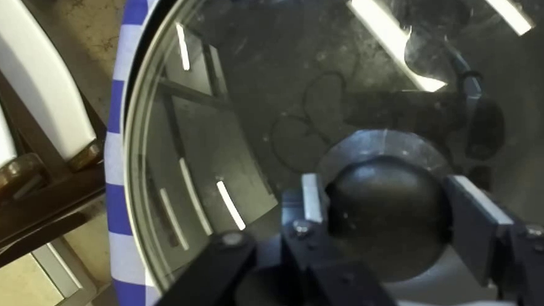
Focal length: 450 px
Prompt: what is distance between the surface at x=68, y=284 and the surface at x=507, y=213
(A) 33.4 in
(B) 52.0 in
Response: (B) 52.0 in

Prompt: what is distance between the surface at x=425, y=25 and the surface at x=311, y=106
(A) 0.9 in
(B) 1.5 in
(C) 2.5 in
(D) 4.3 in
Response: (C) 2.5 in

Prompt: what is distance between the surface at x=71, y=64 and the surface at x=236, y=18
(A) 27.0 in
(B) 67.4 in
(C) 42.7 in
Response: (C) 42.7 in

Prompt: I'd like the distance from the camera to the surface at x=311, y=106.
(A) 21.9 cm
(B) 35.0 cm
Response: (A) 21.9 cm

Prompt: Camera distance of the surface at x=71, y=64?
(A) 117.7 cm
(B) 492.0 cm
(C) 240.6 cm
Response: (A) 117.7 cm

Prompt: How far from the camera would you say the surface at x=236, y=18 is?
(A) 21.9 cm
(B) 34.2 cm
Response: (A) 21.9 cm

